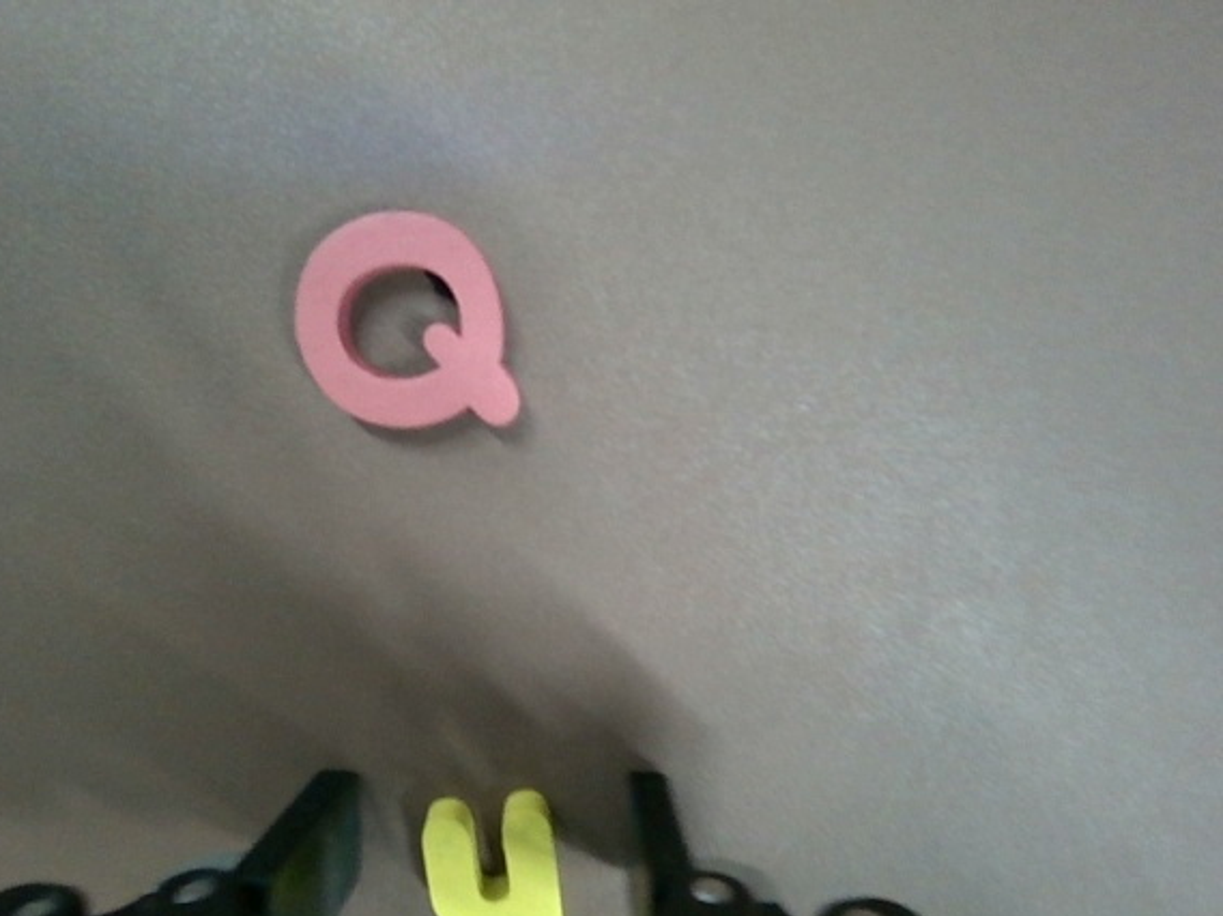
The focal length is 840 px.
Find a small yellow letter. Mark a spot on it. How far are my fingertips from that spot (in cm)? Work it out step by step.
Where the fingertips would meet: pixel (489, 840), depth ≈ 16.4 cm
Small yellow letter: pixel (534, 882), depth ≈ 14.7 cm
Forward = object depth - fingertip depth = 14.7 - 16.4 = -1.7 cm
Right of the fingertips ≈ 0.9 cm
Down from the fingertips ≈ 0.1 cm
Straight-line distance = sqrt(forward^2 + right^2 + down^2) = sqrt((-1.7)^2 + 0.9^2 + 0.1^2) = 1.9 cm
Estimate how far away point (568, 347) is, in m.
0.136
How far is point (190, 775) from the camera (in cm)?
14.9
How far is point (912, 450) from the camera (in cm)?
14.1
